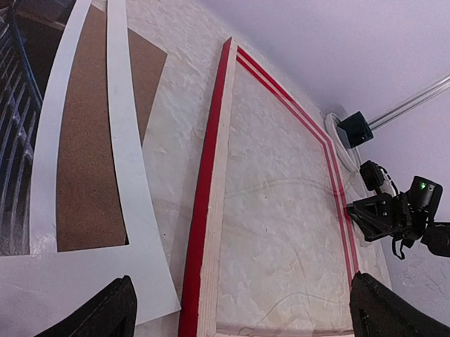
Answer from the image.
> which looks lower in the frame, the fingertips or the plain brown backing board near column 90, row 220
In the frame, the fingertips appear lower than the plain brown backing board near column 90, row 220.
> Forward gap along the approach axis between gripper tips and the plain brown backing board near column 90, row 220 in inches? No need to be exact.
About 2 inches along the axis.
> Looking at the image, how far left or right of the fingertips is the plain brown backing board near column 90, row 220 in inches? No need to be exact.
It's 4 inches to the left.
